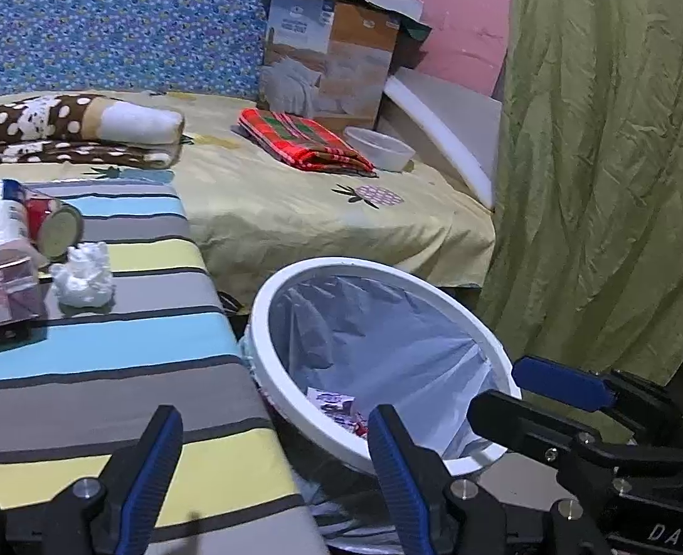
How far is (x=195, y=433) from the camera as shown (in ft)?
0.61

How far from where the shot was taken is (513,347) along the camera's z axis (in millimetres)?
964

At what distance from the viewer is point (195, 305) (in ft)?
0.89

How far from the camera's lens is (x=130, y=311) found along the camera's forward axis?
24.0cm

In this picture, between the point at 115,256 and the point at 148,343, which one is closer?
the point at 148,343

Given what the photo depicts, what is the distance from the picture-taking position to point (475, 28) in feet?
3.52

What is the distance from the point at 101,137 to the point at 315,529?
29.03 inches

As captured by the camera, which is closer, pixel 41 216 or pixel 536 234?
pixel 41 216

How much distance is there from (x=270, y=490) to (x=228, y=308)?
0.51 meters

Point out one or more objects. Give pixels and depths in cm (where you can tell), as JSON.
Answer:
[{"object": "crumpled white tissue", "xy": [83, 278], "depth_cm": 21.5}, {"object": "white waste bin", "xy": [279, 358]}, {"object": "tipped-over can", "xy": [53, 226], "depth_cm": 23.6}, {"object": "striped cloth", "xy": [41, 396], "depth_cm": 16.0}]

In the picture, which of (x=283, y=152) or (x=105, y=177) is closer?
(x=105, y=177)

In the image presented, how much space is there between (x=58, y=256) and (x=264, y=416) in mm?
214

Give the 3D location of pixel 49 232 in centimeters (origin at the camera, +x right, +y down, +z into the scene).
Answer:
(-22.0, -4.1, 23.3)

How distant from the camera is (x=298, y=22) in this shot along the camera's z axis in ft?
3.60

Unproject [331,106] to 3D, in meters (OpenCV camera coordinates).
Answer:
(-0.016, -0.573, 1.213)

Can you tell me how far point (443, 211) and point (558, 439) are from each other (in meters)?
0.86

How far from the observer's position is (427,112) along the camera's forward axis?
1.22 meters

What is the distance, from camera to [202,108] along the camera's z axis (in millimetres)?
1161
